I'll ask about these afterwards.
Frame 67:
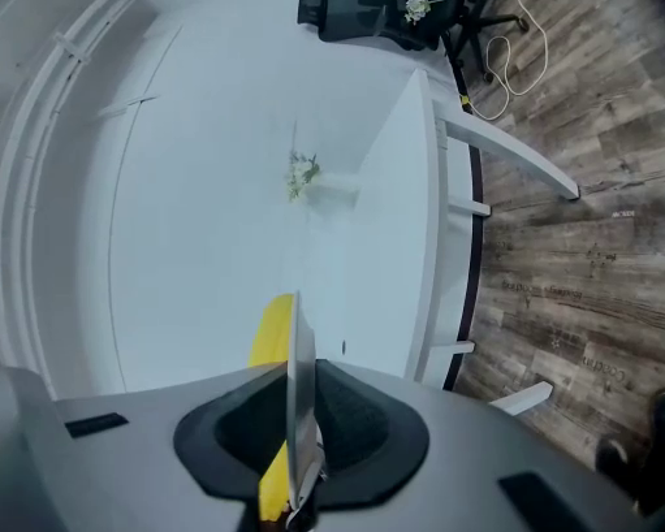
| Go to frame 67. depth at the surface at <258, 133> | 84.8 cm |
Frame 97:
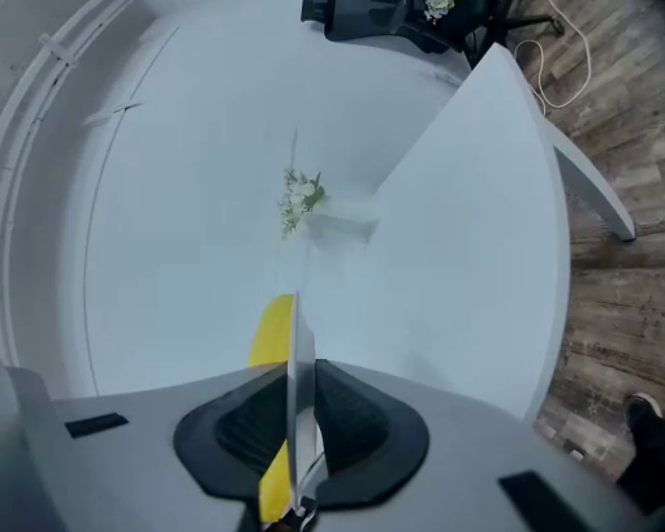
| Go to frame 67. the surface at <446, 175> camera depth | 35.2 cm |
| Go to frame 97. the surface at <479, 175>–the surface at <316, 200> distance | 43.1 cm |
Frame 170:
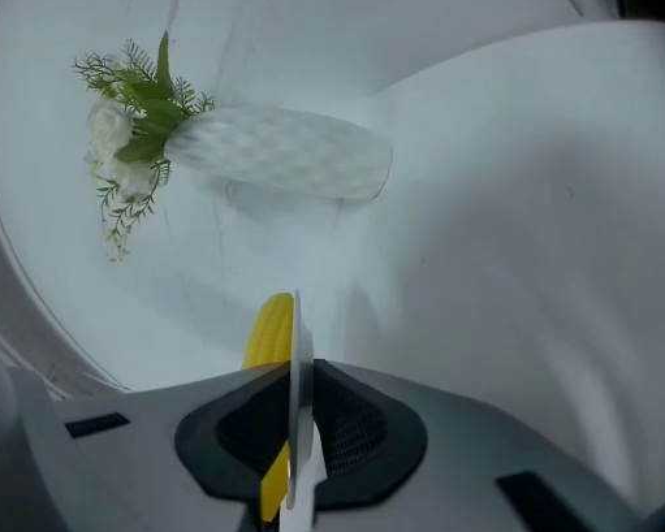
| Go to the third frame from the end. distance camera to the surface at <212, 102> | 80.2 cm |
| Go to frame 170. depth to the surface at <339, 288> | 26.2 cm |
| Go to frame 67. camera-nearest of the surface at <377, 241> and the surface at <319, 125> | the surface at <377, 241> |
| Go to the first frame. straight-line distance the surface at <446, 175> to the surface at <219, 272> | 95.6 cm |
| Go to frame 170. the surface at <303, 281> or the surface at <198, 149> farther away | the surface at <303, 281> |
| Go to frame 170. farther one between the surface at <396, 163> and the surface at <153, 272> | the surface at <153, 272> |
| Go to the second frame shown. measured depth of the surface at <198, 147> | 66.1 cm |
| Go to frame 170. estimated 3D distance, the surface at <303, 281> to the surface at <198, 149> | 32.5 cm |
